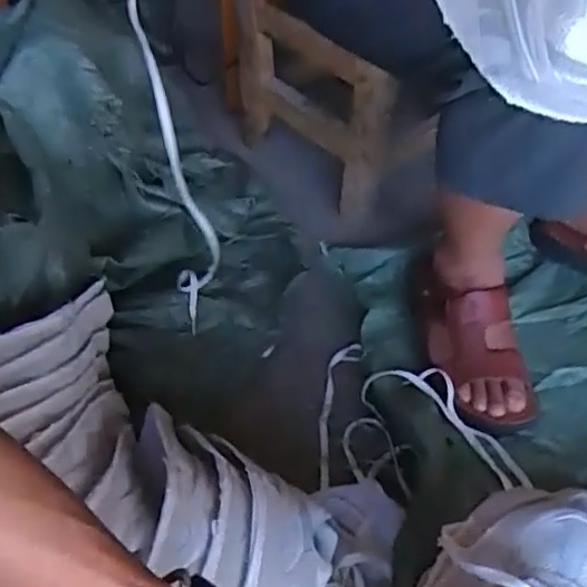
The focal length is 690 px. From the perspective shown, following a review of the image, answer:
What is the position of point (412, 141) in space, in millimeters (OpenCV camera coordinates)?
(176, -229, 1076)

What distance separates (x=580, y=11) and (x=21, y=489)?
0.452 meters

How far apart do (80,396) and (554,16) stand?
1.870 ft

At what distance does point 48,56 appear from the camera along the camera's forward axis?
1.108m

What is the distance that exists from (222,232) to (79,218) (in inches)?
9.96

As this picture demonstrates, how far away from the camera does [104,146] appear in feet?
3.706

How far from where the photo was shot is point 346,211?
1.234m

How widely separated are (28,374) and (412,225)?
0.703m

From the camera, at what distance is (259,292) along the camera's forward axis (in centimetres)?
106.3

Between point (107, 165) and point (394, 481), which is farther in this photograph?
point (107, 165)

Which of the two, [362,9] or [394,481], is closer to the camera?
[394,481]

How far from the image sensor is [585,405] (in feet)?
2.931

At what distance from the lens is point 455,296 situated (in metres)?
0.931

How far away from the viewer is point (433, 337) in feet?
3.000

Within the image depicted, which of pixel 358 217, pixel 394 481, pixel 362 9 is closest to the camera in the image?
pixel 394 481

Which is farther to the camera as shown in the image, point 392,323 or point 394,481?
point 392,323

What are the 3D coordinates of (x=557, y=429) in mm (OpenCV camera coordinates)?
(319, 167, 873)

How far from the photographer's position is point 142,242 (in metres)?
1.083

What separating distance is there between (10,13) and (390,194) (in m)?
0.943

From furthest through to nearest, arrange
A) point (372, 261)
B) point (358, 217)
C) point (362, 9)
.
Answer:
point (358, 217)
point (372, 261)
point (362, 9)

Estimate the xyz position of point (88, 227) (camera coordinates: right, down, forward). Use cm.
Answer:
(-34.3, -11.1, 112.9)

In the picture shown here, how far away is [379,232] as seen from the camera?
1.236 meters

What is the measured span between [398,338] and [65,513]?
715 mm
